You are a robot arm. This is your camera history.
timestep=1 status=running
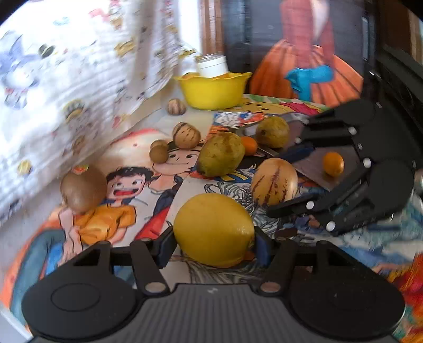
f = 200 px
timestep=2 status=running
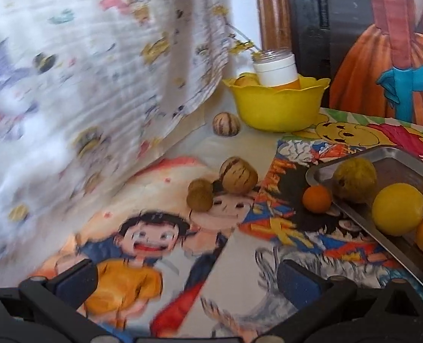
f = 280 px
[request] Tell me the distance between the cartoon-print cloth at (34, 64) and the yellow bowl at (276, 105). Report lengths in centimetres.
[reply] 41.1
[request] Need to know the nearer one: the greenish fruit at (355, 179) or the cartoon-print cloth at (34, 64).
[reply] cartoon-print cloth
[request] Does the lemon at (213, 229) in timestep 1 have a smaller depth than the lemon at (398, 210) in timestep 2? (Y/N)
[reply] Y
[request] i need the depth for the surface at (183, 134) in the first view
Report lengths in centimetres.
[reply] 30.0
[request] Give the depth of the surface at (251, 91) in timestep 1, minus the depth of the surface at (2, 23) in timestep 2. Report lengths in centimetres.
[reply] 71.1
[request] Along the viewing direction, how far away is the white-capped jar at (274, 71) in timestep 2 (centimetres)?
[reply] 48.7
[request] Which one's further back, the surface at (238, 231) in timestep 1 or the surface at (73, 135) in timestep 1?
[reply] surface at (73, 135) in timestep 1
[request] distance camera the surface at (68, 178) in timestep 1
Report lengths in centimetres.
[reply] 17.7
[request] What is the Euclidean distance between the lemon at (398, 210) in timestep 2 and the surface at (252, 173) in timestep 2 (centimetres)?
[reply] 17.4
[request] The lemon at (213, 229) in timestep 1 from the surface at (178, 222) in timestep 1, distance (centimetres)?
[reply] 2.7
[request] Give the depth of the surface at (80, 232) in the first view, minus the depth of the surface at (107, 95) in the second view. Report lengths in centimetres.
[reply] -5.3
